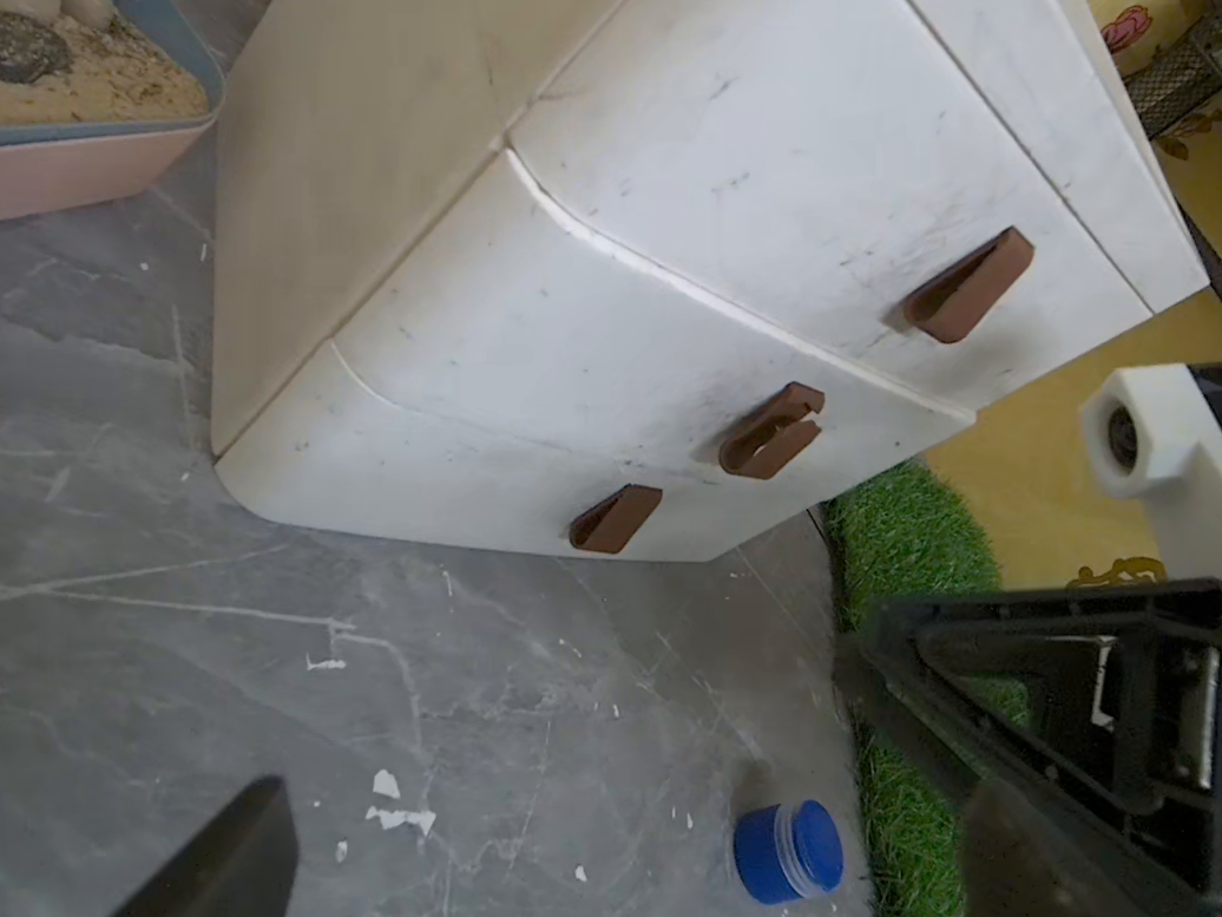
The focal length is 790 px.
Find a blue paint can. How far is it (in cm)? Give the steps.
Position in the image: (788, 837)
Edges: (735, 863), (840, 841)
Span in the image = √((840 - 735)² + (863 - 841)²) = 107 px
Real span ≈ 4.5 cm
Depth = focal length · real span / span in the image = 790 · 4.5 / 107 = 33.2 cm
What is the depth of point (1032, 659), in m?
0.214
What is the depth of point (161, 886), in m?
0.076
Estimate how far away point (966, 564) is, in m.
0.655
